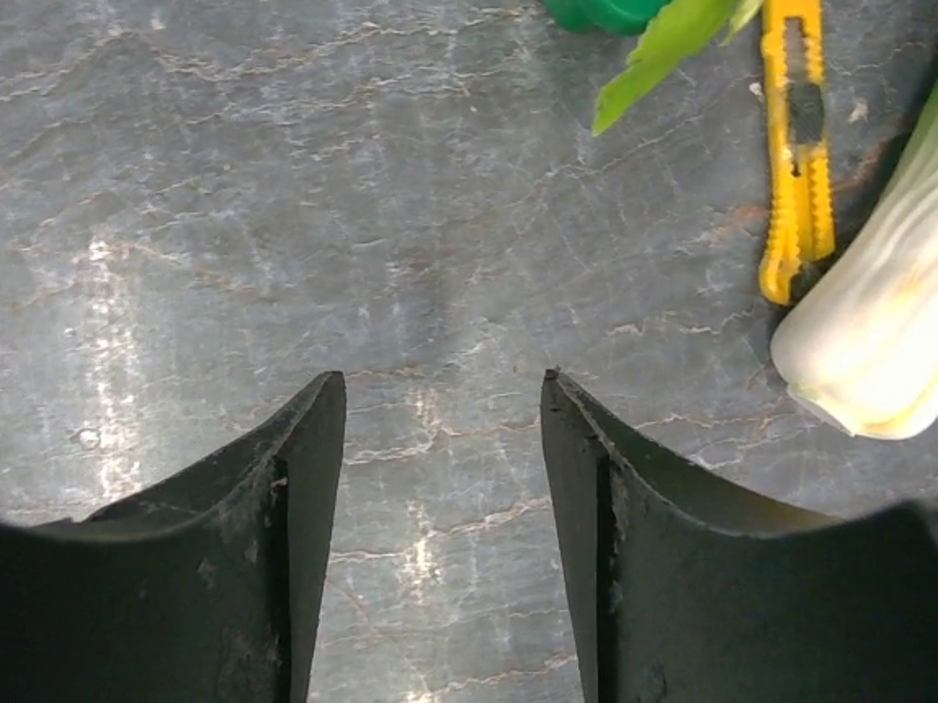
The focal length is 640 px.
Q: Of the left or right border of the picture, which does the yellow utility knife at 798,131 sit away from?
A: left
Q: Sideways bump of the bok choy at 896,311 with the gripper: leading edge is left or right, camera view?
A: right
